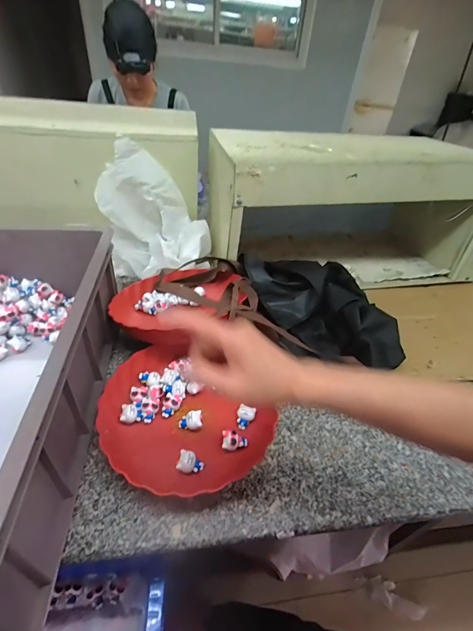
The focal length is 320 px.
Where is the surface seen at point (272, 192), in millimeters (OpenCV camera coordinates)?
(65, -222, 575)

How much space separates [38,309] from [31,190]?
1.043 feet

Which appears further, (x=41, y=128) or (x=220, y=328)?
(x=41, y=128)

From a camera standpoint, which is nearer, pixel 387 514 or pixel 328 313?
pixel 387 514

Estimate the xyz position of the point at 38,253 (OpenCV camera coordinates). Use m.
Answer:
(-0.350, -0.110, 0.566)

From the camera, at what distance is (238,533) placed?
0.39 metres

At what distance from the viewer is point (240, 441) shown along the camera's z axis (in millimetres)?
453

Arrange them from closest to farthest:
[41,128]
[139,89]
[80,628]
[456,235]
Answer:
[80,628] → [41,128] → [456,235] → [139,89]

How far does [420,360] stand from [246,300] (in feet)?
1.16

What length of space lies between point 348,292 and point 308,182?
21.1 centimetres

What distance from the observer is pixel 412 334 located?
65.4 cm

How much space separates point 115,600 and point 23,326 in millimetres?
466

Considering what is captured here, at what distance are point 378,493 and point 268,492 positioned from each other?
0.15 metres

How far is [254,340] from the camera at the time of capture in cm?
29.1

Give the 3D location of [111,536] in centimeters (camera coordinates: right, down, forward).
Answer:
(-14.3, 25.4, 37.5)

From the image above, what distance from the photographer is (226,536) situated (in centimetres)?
38.3

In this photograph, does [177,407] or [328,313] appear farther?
[328,313]

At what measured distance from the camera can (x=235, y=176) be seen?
0.54 m

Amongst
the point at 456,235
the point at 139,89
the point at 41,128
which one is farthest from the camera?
the point at 139,89

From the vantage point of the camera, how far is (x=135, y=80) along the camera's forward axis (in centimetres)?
110.3

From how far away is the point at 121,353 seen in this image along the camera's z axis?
58.3cm

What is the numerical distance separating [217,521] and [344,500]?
0.546ft

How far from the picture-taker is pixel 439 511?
0.42 m
